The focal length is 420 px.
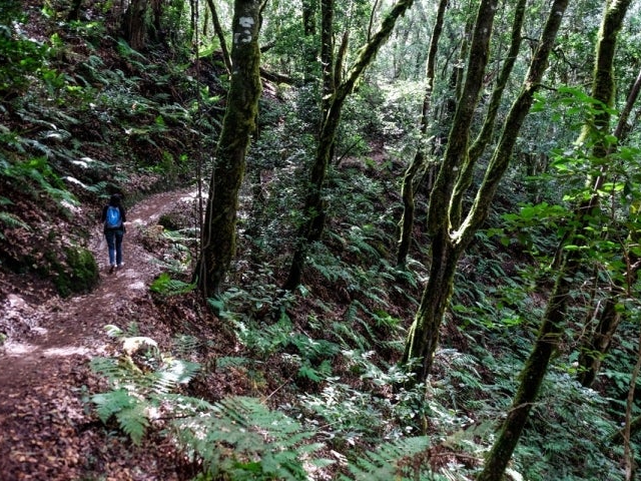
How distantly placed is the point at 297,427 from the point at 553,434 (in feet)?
25.2

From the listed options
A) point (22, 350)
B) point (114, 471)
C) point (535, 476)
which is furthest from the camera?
point (535, 476)

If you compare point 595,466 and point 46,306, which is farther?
point 595,466

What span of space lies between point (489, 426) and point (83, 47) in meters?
17.0

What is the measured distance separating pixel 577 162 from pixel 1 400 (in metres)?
5.09

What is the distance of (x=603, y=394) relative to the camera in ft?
44.8

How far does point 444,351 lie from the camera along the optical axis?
28.9 feet

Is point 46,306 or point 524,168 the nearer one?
point 46,306

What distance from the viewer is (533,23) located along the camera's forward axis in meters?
22.9

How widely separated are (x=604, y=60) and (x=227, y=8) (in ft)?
104

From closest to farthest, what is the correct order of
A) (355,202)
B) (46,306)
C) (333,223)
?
1. (46,306)
2. (355,202)
3. (333,223)

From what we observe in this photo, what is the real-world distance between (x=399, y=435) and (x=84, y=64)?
1436 cm

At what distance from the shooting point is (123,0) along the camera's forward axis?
1810 cm

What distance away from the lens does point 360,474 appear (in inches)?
131

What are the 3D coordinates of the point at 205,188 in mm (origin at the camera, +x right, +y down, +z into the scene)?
(-3373, -1521, 12471)

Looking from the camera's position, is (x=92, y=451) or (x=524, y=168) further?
(x=524, y=168)

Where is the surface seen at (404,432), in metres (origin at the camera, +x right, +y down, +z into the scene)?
(1.41, 3.22, 7.00)

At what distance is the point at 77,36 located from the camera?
14.9 m

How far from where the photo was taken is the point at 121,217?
8074mm

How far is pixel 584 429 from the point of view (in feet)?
28.5

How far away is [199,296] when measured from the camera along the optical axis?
743 centimetres

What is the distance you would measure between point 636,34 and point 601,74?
51.2 ft

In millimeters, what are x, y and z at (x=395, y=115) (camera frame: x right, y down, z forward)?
(2973, -4956, 16592)
